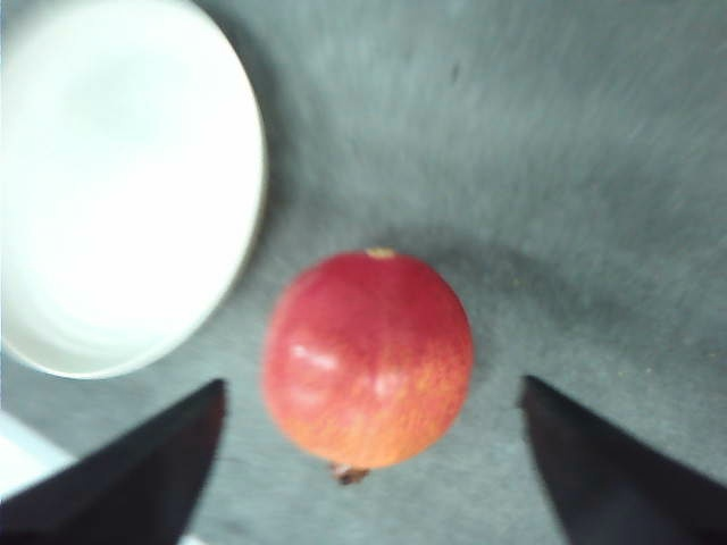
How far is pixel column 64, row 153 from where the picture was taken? approximately 0.291 meters
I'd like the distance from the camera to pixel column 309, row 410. approximately 0.160 meters
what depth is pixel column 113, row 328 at approximately 0.272 meters
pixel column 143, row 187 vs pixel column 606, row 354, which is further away pixel column 143, row 187
